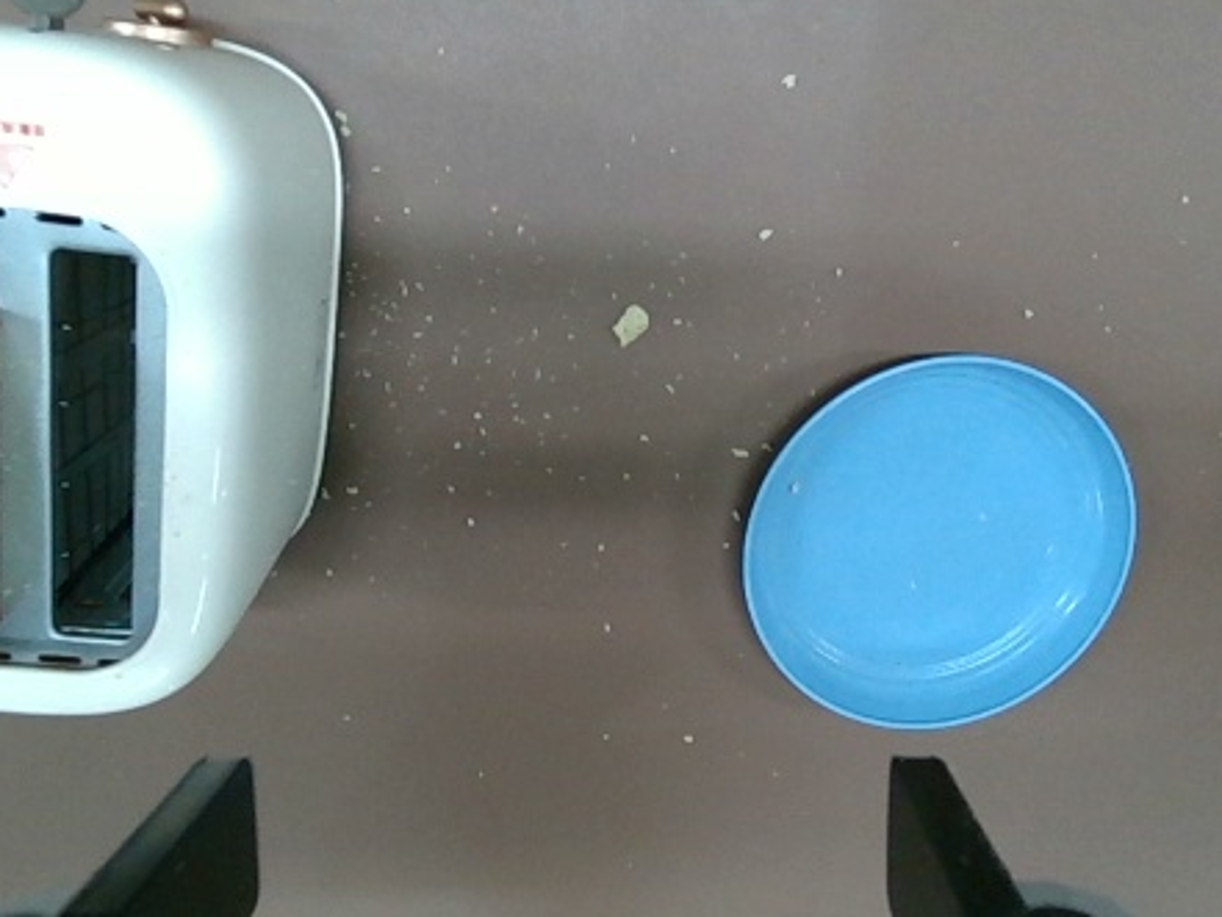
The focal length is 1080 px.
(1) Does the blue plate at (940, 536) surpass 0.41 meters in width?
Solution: Nope
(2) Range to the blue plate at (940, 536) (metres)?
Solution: 0.542 meters
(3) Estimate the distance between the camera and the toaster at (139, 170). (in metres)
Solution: 0.312 meters
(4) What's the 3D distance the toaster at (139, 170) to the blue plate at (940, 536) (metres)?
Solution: 0.401 meters
